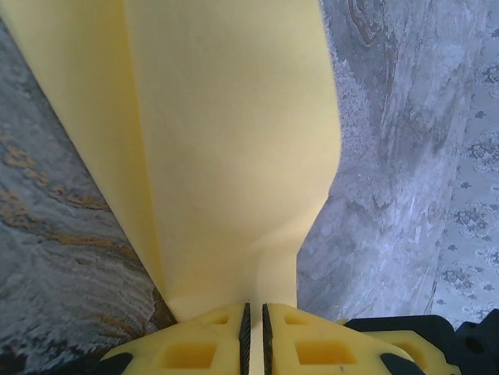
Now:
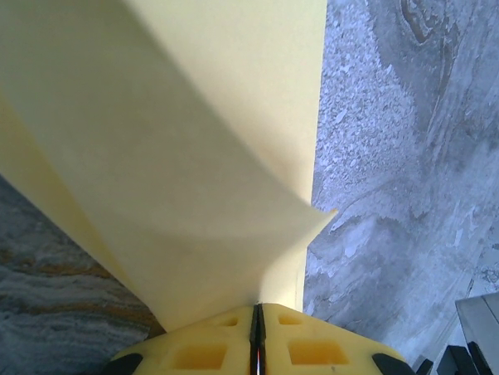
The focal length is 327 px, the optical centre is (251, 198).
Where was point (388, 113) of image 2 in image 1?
[347, 102]
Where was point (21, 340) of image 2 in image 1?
[50, 268]
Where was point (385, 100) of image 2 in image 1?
[344, 90]
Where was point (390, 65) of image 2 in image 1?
[345, 60]
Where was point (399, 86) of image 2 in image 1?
[354, 79]
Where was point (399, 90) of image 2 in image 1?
[354, 82]
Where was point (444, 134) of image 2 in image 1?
[395, 130]
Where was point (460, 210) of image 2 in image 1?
[416, 206]
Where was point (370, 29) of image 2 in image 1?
[327, 26]
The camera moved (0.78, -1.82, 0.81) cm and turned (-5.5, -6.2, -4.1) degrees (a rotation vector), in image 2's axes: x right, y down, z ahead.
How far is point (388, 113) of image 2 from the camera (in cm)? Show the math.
In image 1: (347, 102)
Lens distortion: small
Without the rotation = (347, 102) rotated by (5.5, 6.2, 4.1) degrees = (399, 71)
Disparity in y = 71 - 113 = -42 px
Pixels from centre = 71 - 198 = -127 px
Depth = (focal length * move down - pixels from centre * move ahead) / disparity = (327 * (-1.82) - (-127) * 0.81) / (-42) = (-595.14 - (-102.87)) / (-42) = -492.27 / (-42) = 11.7 cm
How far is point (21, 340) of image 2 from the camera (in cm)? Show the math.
In image 1: (50, 268)
Lens distortion: small
Without the rotation = (50, 268) rotated by (5.5, 6.2, 4.1) degrees = (95, 220)
Disparity in y = 220 - 340 = -120 px
Pixels from centre = 220 - 198 = 22 px
Depth = (focal length * move down - pixels from centre * move ahead) / disparity = (327 * (-1.82) - 22 * 0.81) / (-120) = (-595.14 - 17.82) / (-120) = -612.96 / (-120) = 5.1 cm
